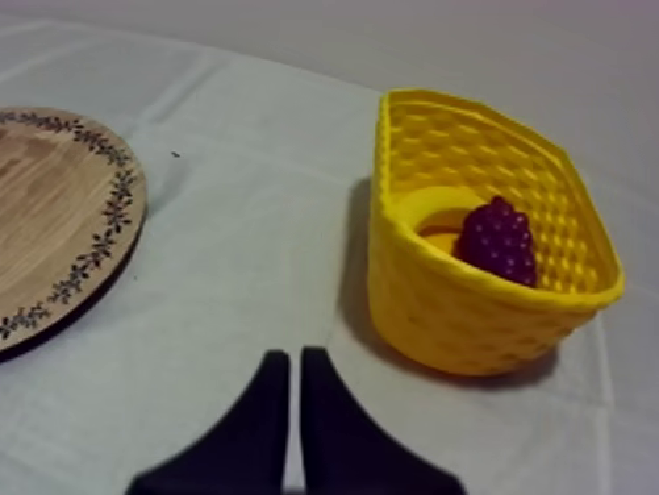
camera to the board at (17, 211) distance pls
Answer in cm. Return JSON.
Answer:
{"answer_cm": 34.7}
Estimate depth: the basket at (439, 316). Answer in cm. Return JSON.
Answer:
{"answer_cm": 29.1}
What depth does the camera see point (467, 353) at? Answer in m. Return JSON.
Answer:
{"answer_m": 0.308}
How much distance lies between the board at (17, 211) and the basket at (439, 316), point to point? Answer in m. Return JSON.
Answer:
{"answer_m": 0.320}
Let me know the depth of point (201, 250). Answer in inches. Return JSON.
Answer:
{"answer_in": 14.5}
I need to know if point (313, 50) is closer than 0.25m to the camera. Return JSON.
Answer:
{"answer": false}
